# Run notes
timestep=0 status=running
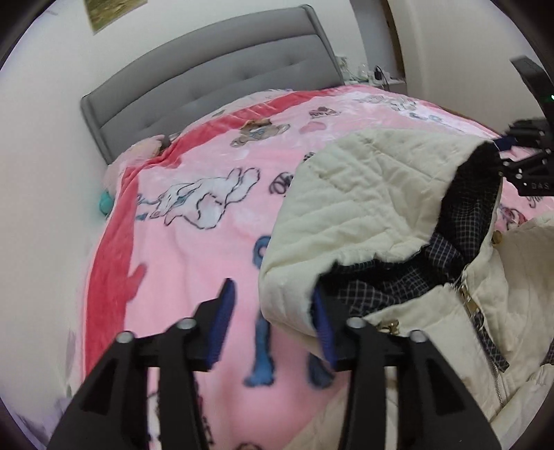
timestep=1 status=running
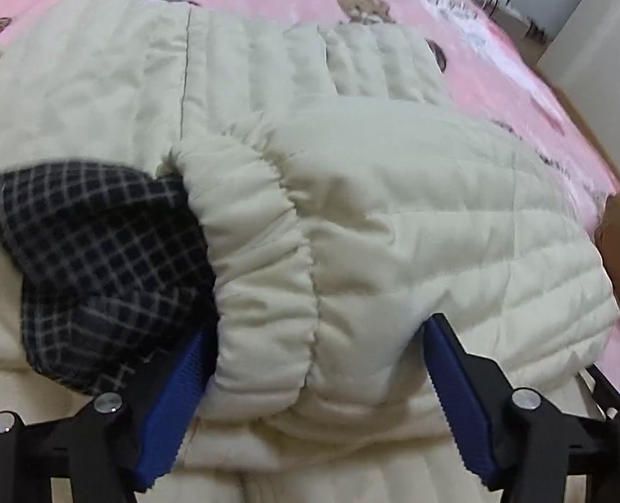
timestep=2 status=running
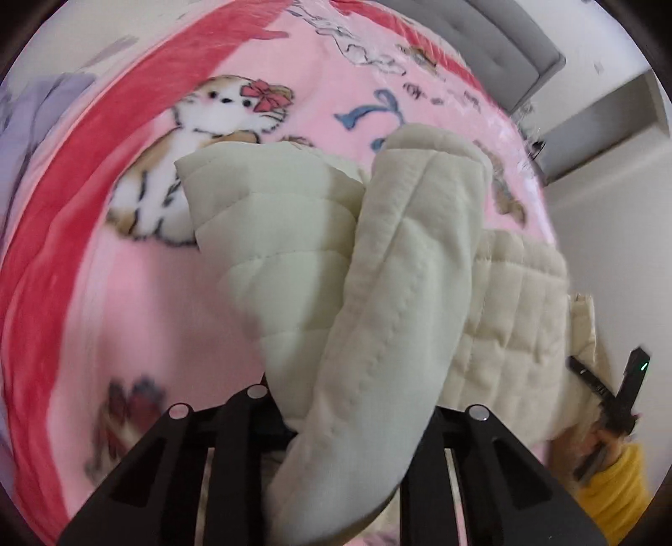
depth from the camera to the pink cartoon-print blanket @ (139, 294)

14.8 centimetres, roughly.

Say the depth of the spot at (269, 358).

Maybe 7.7 centimetres.

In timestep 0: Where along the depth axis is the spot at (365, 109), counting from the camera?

The camera is 53.0 centimetres from the spot at (365, 109).

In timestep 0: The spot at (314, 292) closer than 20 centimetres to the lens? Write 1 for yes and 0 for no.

1

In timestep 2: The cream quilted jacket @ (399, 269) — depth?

Estimated at 6.9 centimetres.

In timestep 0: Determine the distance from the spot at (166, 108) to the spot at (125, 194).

I get 62.8 centimetres.

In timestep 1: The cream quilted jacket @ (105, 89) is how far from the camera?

Around 15.2 centimetres.

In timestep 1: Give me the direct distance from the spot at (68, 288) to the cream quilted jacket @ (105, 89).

Around 10.9 centimetres, point to point.

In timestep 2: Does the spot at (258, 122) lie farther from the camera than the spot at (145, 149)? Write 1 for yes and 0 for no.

1

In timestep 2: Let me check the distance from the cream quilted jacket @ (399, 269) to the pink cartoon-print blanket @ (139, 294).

roughly 17.8 centimetres

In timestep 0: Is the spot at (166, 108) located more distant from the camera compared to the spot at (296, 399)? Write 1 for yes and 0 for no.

1

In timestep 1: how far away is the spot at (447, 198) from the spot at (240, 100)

The distance is about 11.0 centimetres.

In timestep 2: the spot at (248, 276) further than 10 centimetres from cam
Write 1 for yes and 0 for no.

0

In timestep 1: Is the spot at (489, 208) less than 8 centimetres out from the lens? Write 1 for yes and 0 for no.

0

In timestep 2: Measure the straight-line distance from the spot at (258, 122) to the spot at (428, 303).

About 25.8 centimetres.

